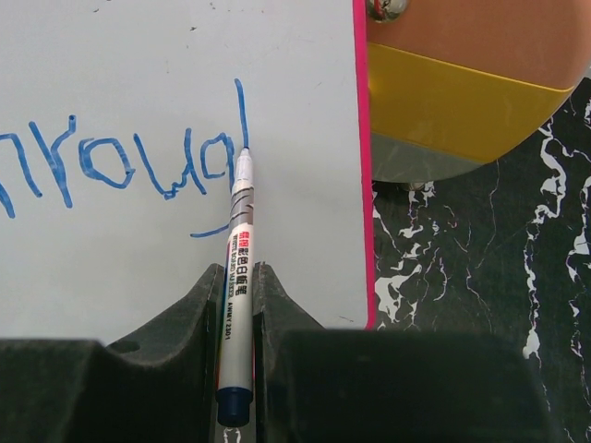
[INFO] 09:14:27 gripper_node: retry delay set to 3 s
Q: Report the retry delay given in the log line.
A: The retry delay is 3 s.
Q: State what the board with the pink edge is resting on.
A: The board is resting on a dark surface with white veins.
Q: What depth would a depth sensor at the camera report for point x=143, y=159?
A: about 0.181 metres
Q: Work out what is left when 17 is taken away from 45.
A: Taking 17 away from 45 leaves 28.
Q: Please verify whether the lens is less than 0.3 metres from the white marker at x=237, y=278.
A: yes
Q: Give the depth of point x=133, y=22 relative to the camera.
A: about 0.149 metres
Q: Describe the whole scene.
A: A dark gripper holds a marker upright against a white board with a pink edge, where blue letters have been written. To the right is a rounded object with orange, yellow and grey bands. Beneath everything is a dark surface with white veins.
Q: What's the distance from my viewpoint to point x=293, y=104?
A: about 0.180 metres
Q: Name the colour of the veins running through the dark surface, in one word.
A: White
